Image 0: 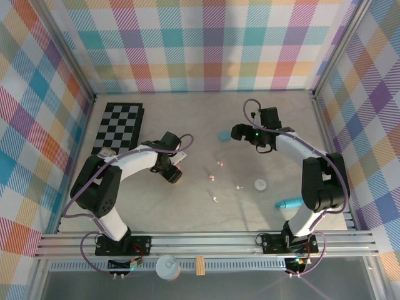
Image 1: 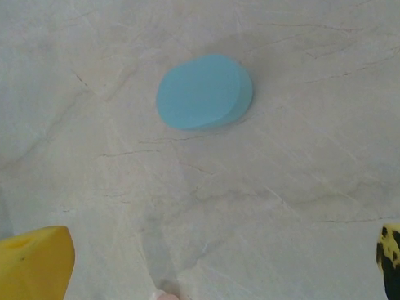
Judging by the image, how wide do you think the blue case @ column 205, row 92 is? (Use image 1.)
4.2 centimetres.
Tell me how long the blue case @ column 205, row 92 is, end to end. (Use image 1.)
6.2 centimetres.
